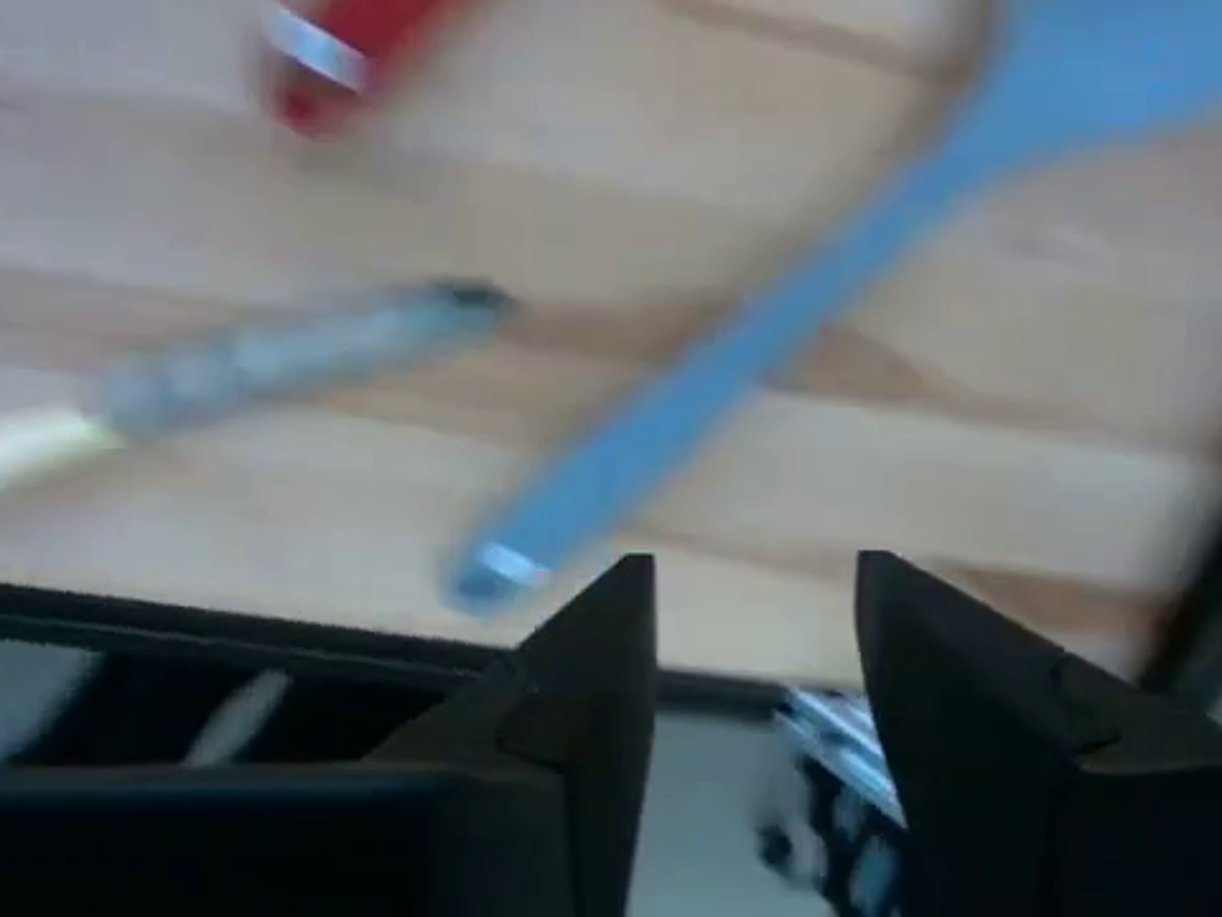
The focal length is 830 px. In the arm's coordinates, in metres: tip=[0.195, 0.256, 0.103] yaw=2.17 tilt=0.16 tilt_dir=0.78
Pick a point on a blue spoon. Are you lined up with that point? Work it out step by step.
Blue spoon: at (905, 230)
Going straight down, the gripper lands at: (724, 305)
Gap right in the picture ~ 0.042 m
Gap up in the picture ~ 0.019 m
Picture right, in the arm's axes = (cos(yaw), sin(yaw)) = (cos(2.17), sin(2.17)) = (-0.564, 0.826)
Picture up, in the arm's axes = (-sin(yaw), cos(yaw)) = (-0.826, -0.564)
Move = gap right * picture right + gap up * picture up = 0.042 * (-0.564, 0.826) + 0.019 * (-0.826, -0.564) = (-0.039, 0.024) m
New position = tip + move = (0.195, 0.256) + (-0.039, 0.024) = (0.156, 0.280) m
Length of the move = sqrt((-0.039)**2 + 0.024**2) = 0.046 m
Lined up (within 0.02 m)? 0.046 >= 0.02, so no
